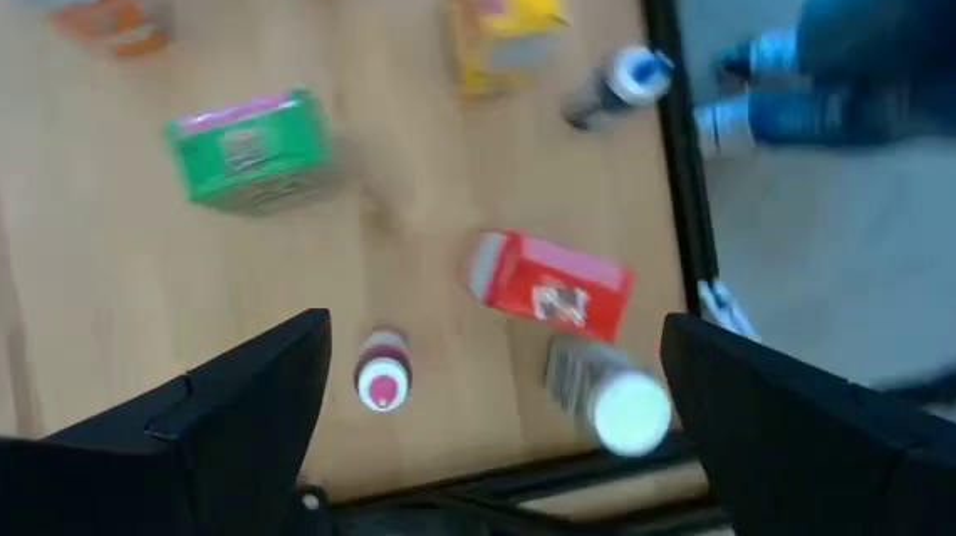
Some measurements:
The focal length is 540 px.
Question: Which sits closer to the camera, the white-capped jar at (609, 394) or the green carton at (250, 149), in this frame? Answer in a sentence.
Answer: Out of the white-capped jar at (609, 394) and the green carton at (250, 149), closest to the camera is the green carton.

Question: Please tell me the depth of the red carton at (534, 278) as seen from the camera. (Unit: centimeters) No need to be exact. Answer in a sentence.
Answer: The red carton at (534, 278) lies at roughly 28 cm from the camera.

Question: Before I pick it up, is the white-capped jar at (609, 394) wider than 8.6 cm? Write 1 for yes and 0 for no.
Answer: 0

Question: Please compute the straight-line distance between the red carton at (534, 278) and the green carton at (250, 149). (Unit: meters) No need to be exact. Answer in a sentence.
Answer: The actual distance between the red carton at (534, 278) and the green carton at (250, 149) is close to 0.15 m.

